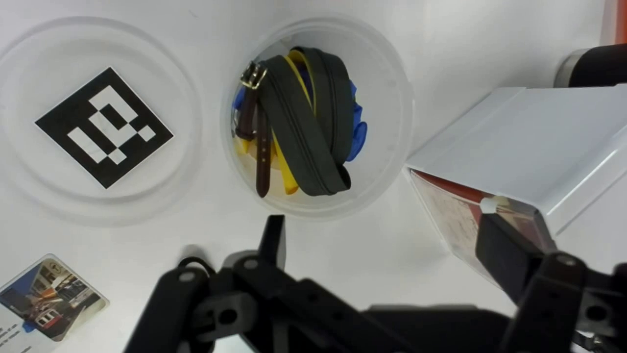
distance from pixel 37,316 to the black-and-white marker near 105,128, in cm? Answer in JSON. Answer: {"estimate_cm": 14.1}
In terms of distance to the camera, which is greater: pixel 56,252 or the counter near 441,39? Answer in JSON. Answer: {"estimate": "counter near 441,39"}
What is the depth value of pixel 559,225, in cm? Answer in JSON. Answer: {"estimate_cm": 20.2}
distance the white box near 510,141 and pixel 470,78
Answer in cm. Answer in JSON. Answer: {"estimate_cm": 9.5}
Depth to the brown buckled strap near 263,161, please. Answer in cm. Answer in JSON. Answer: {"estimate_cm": 21.3}
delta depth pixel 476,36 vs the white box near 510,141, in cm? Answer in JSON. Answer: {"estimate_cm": 6.2}
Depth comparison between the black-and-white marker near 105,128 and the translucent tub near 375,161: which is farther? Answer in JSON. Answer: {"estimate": "translucent tub"}
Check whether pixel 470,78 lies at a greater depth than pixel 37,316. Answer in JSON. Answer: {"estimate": true}
